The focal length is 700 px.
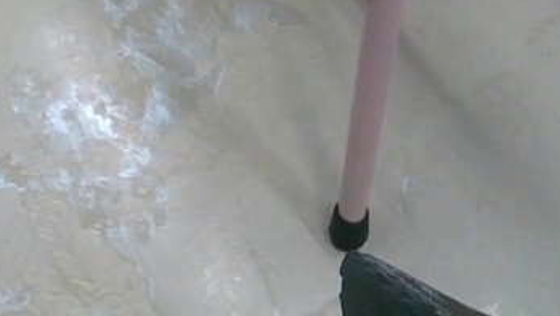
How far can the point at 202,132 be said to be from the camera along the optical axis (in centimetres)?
38.6

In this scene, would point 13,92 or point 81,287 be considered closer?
point 81,287

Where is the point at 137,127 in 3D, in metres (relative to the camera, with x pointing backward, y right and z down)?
(-0.383, -0.080, -0.017)

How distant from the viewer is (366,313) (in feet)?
0.445

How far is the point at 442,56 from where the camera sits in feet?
1.342

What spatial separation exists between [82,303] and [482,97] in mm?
242

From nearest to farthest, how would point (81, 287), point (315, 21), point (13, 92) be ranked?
point (81, 287) → point (13, 92) → point (315, 21)

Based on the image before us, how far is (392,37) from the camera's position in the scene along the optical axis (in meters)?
0.274

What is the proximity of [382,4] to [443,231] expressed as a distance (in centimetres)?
16.1

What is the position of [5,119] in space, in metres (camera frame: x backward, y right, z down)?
(-0.377, -0.156, -0.022)

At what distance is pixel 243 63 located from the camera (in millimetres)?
398

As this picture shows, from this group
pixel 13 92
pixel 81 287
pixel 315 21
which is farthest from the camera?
pixel 315 21

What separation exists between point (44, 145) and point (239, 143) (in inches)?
4.30

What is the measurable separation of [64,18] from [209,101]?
0.099 meters

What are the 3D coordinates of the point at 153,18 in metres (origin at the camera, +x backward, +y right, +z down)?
(-0.400, -0.074, -0.081)

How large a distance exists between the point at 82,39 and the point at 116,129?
5.9 cm

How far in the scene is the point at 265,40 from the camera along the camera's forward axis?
0.403 m

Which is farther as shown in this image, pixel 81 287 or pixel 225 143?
pixel 225 143

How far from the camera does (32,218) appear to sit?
364 millimetres

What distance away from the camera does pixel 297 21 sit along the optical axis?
16.03 inches

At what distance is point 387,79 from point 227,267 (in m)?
0.137

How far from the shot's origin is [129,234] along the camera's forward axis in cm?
36.7

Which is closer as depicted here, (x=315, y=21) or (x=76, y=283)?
(x=76, y=283)
